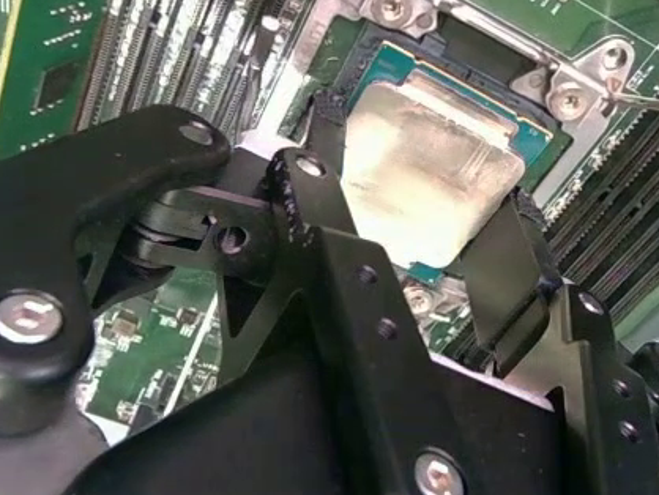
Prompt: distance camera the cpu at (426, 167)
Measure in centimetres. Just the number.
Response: 14.2

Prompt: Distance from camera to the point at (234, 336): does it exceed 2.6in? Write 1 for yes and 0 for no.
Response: 1

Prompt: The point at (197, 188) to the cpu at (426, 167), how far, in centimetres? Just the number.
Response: 6.0

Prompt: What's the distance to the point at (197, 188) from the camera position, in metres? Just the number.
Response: 0.101

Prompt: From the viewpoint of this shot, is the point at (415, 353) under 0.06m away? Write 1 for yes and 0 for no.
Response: 0

